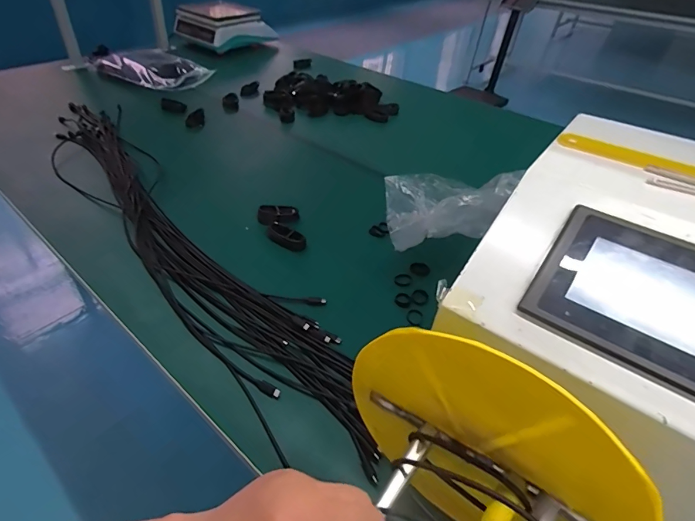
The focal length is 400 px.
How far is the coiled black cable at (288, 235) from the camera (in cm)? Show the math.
Endpoints: (266, 227), (306, 247)
Physical span ≈ 7.7 cm
Span in the image = √((306 − 266)² + (247 − 227)²) = 45 px
Distance = focal length × physical span ÷ span in the image = 400 × 7.7 ÷ 45 = 68.4 cm
